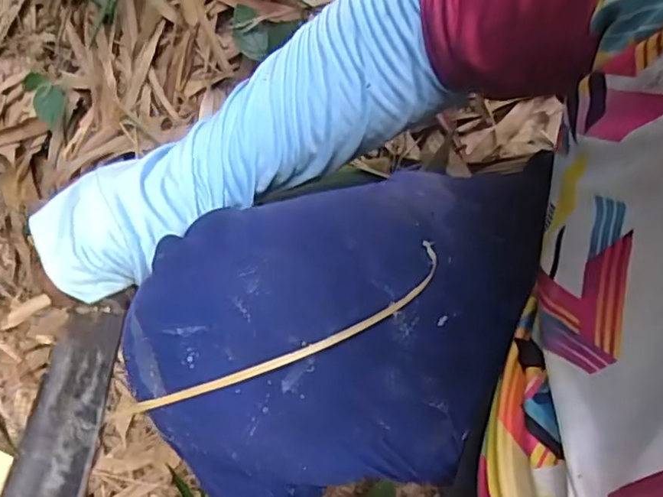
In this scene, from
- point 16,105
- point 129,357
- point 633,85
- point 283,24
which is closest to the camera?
point 633,85

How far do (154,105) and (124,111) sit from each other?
0.157 ft

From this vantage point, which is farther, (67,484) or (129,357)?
(129,357)

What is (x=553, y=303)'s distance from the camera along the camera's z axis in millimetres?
285

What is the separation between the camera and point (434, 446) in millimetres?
354

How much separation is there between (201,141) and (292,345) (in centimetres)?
18.2

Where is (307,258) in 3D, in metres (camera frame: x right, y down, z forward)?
(-0.012, 0.005, 0.316)

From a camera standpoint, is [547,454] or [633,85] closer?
[633,85]

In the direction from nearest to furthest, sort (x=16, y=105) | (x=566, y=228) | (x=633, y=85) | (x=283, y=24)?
(x=633, y=85)
(x=566, y=228)
(x=283, y=24)
(x=16, y=105)

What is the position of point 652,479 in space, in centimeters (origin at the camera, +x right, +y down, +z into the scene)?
(11.7, 8.4, 22.4)

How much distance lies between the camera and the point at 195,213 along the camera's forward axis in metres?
0.397

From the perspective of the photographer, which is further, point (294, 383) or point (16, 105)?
point (16, 105)

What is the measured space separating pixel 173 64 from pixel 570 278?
30.41 inches

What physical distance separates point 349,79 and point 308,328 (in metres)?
0.175

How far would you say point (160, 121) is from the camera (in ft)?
2.954

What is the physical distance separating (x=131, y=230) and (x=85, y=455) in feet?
0.443

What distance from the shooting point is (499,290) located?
1.136ft

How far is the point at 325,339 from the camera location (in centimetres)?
29.3

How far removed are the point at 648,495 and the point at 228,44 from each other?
77.2 cm

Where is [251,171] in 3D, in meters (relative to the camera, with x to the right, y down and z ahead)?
(-0.053, -0.052, 0.410)

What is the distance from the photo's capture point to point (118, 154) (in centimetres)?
93.1

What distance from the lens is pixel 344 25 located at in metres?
0.393

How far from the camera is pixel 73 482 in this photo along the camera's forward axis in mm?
296
